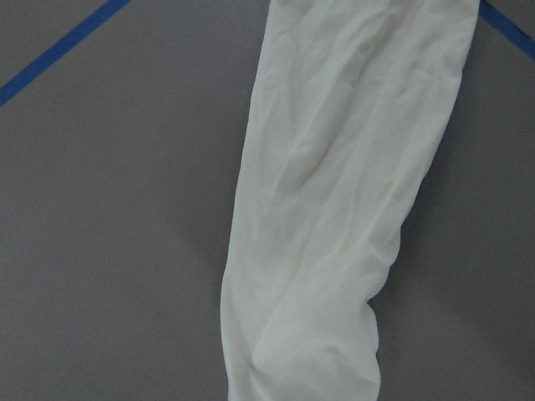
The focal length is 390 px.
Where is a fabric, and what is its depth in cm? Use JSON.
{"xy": [355, 89], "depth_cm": 21.4}
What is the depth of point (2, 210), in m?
0.214
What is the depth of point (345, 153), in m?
0.207
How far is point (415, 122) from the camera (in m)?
0.205
